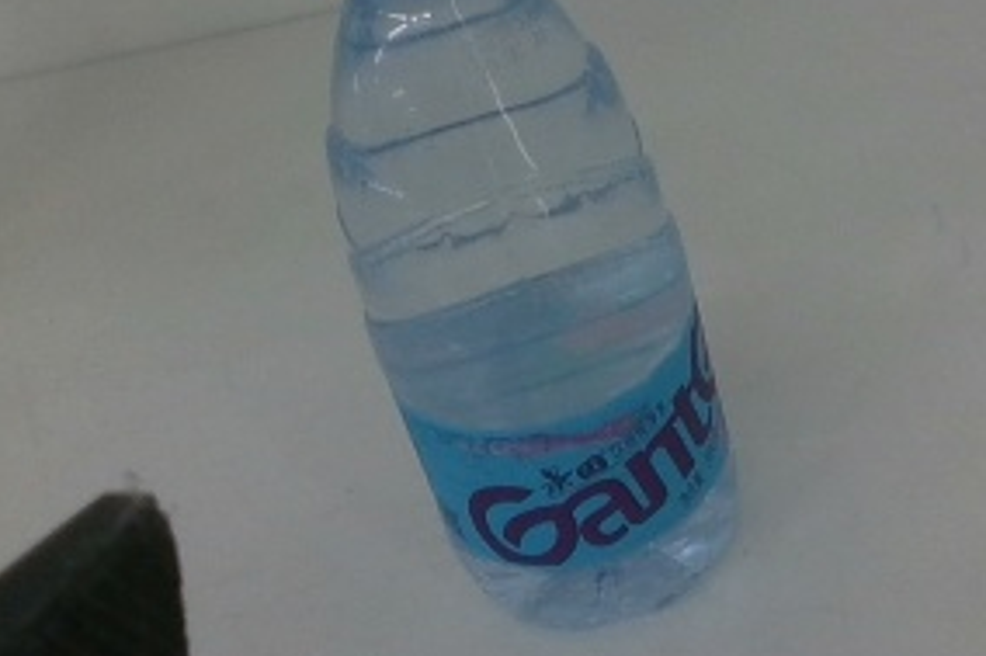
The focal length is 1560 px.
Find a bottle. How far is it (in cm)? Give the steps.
Position in the image: (512, 230)
Endpoints: (352, 267), (656, 184)
Apparent span = sqrt((656 - 352)^2 + (267 - 184)^2) = 315 px
True span: about 6.0 cm
Distance = focal length * true span / apparent span = 1560 * 6.0 / 315 = 29.7 cm
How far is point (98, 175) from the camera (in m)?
0.569
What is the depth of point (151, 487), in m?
0.402
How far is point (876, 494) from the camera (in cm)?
34.2
